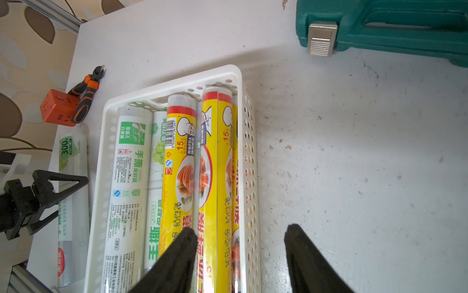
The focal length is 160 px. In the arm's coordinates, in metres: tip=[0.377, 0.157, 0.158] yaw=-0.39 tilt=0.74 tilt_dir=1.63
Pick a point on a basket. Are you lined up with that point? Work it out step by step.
Basket: pixel (148, 98)
Going straight down, the gripper lands at: (276, 202)
Error right in the image ≈ -0.175 m
Error up in the image ≈ 0.141 m
Image right, in the arm's axes = (cos(yaw), sin(yaw)) = (cos(-0.39), sin(-0.39)) = (0.925, -0.380)
Image up, in the arm's axes = (-sin(yaw), cos(yaw)) = (0.380, 0.925)
Move = error right * image right + error up * image up = -0.175 * (0.925, -0.380) + 0.141 * (0.380, 0.925) = (-0.108, 0.197) m
Target = tip + move = (0.377, 0.157) + (-0.108, 0.197) = (0.269, 0.354) m
Distance to move = sqrt((-0.108)^2 + 0.197^2) = 0.225 m
Lined up (within 0.02 m)? 0.225 >= 0.02, so no
